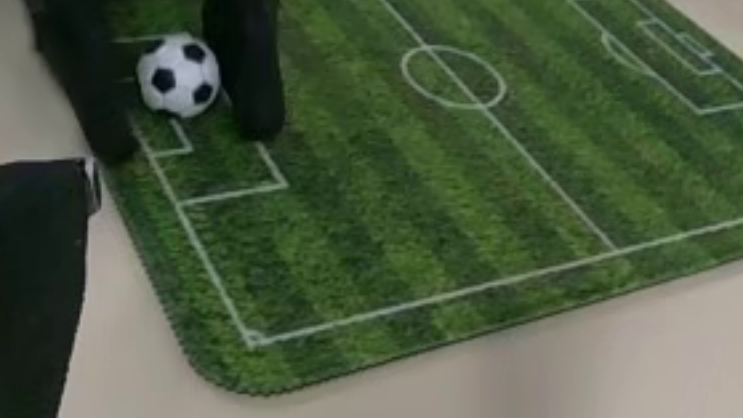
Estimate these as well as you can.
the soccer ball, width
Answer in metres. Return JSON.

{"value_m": 0.022}

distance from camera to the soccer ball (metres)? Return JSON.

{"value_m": 0.297}

